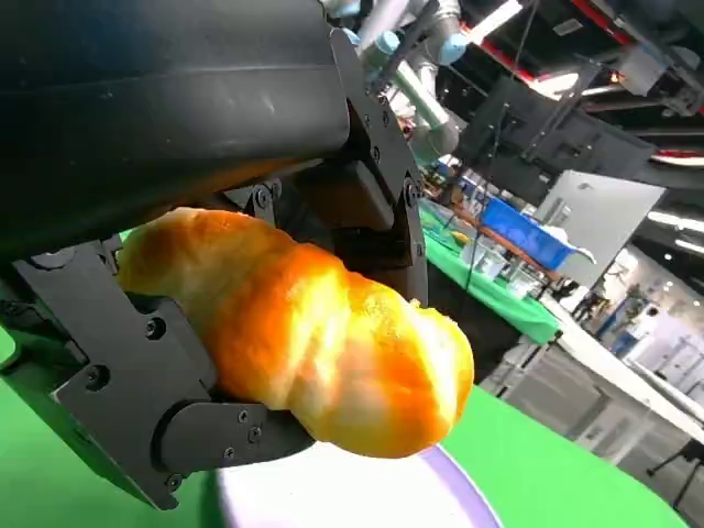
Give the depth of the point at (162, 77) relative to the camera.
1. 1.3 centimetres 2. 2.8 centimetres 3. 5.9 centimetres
3.

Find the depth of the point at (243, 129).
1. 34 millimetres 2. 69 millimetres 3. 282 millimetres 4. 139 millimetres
2.

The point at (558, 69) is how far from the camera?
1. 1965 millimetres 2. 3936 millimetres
2.

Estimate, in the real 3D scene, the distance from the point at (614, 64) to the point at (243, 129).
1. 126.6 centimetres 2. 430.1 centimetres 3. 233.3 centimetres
2.

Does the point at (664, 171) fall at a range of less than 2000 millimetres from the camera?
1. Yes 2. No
2.

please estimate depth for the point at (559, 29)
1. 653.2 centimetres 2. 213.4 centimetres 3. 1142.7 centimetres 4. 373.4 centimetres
4.

